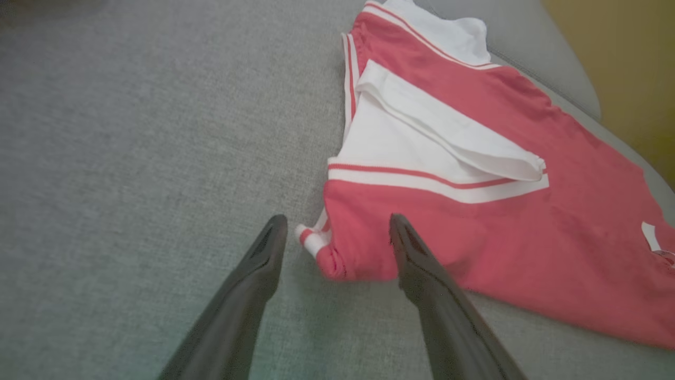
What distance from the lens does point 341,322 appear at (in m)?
0.12

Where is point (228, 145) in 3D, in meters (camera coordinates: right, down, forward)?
(-0.056, -0.029, 0.131)

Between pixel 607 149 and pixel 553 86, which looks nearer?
pixel 607 149

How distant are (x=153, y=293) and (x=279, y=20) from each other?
7.66 inches

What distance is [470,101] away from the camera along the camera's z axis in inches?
8.70

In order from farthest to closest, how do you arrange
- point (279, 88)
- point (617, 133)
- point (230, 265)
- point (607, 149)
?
point (617, 133), point (607, 149), point (279, 88), point (230, 265)

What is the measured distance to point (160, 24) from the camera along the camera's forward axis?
14.8cm

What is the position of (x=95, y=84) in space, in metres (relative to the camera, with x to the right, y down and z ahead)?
(-0.119, -0.058, 0.120)

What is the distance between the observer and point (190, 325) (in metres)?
0.10

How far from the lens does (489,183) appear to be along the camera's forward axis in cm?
16.9

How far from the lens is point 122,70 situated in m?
0.13

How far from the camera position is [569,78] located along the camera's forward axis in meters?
0.56

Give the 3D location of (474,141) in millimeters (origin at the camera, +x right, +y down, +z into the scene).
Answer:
(92, -41, 171)

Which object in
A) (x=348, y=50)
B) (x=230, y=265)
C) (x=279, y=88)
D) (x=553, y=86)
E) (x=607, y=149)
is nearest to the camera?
(x=230, y=265)

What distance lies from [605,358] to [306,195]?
9.65 inches

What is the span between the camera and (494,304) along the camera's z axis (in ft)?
0.51

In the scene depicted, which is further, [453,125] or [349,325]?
[453,125]

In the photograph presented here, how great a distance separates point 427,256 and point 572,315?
16.2 cm

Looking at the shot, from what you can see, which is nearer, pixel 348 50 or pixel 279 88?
pixel 279 88

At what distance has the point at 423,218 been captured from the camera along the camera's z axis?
0.14 meters

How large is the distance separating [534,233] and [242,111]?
0.664 feet

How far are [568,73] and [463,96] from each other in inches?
23.25

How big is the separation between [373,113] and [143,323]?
0.524 ft
